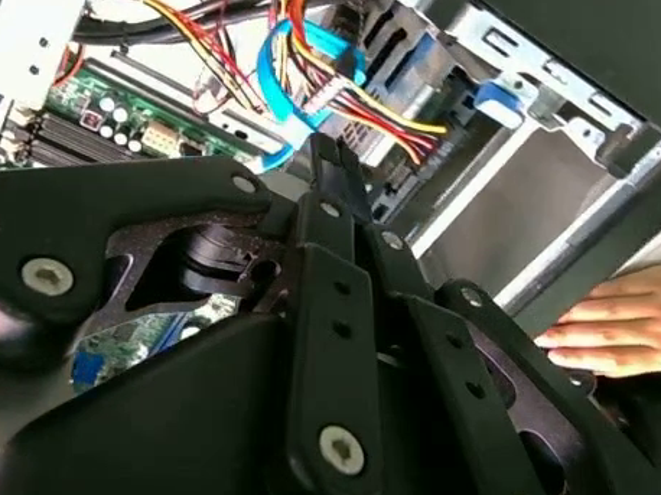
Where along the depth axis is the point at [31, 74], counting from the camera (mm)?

approximately 170 millimeters

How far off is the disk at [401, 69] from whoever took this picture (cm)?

approximately 24 centimeters

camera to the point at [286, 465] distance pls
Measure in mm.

approximately 62 millimeters

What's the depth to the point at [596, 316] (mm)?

approximately 474 millimeters

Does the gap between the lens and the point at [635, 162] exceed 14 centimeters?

yes

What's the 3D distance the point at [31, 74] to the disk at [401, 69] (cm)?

approximately 14 centimeters

